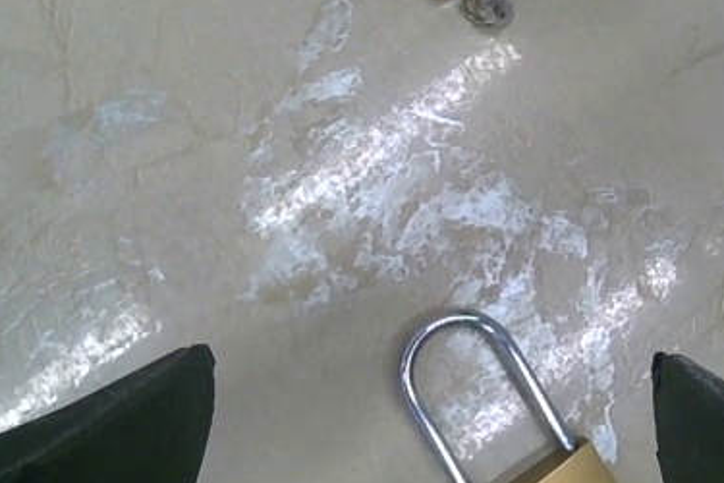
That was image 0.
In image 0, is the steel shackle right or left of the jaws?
right
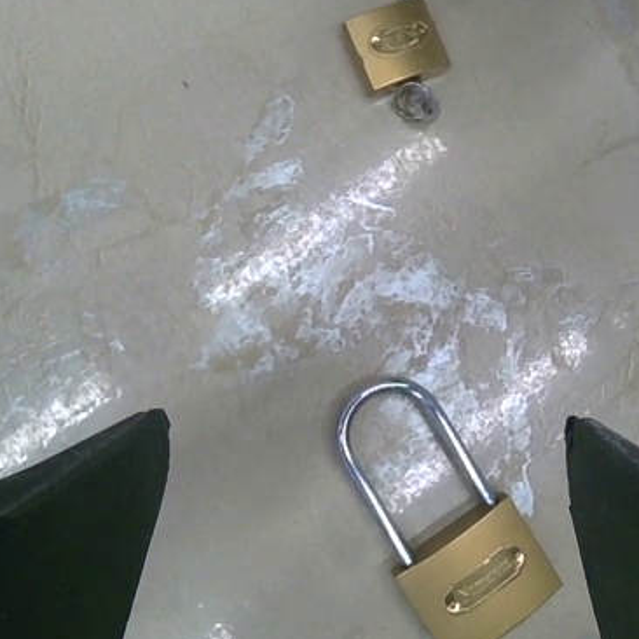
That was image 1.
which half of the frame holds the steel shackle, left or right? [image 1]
right
